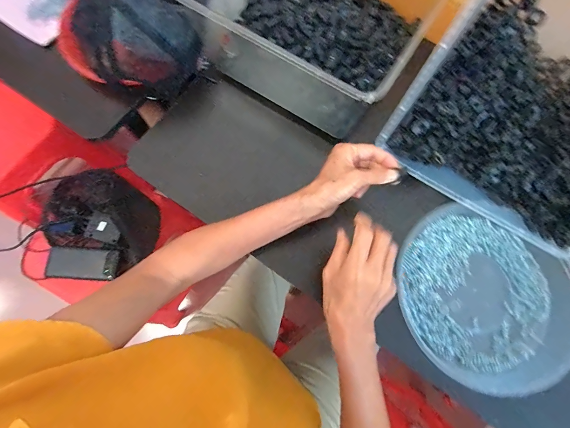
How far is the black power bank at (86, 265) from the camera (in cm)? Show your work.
Edges: (46, 262), (117, 266)
Actual size ≈ 16.2 cm
Apparent size = √((117 - 46)² + (266 - 262)²) = 71 px
Focal length ≈ 290 px
Depth = focal length · actual size / apparent size = 290 · 16.2 / 71 = 66.2 cm
